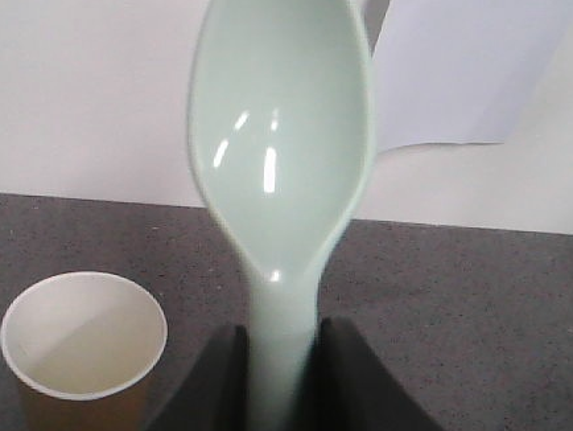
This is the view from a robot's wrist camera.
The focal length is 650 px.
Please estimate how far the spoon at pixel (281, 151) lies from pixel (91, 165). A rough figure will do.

53 cm

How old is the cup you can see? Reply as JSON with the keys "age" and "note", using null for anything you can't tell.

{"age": null, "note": "The cup's age can't be told from a photo."}

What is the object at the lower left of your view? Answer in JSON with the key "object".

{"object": "cup"}

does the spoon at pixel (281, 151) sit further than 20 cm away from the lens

nope

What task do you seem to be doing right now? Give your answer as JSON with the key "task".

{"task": "holding a pale green spoon in the gripper near a cup, perhaps to move it or put it in the cup"}

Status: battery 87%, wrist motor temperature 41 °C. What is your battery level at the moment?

My battery is at 87%.

